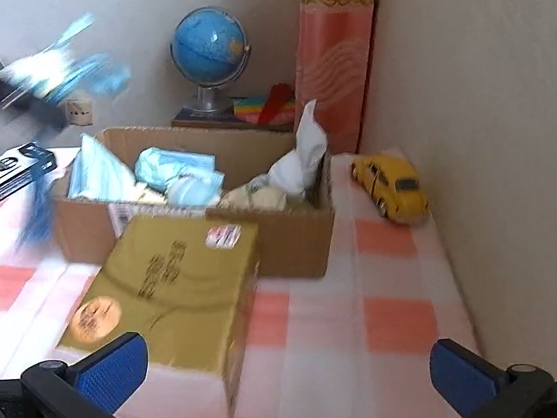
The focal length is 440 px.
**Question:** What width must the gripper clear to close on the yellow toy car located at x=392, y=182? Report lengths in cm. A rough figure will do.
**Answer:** 5 centimeters

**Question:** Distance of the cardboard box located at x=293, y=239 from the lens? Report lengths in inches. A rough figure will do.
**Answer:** 13 inches

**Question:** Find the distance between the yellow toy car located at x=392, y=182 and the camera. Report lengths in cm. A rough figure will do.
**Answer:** 42 centimeters

